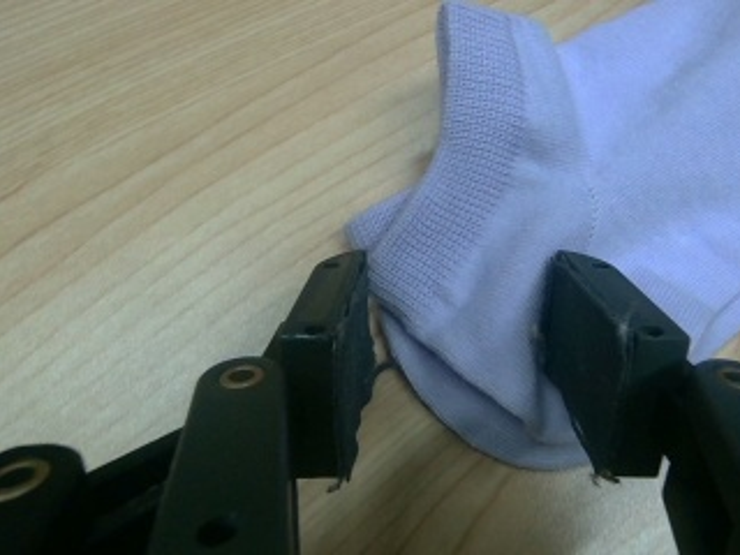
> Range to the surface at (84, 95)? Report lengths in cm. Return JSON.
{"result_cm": 14.1}
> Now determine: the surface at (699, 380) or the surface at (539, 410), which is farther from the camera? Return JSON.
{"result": "surface at (539, 410)"}
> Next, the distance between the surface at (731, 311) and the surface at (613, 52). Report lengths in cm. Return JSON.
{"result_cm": 7.4}
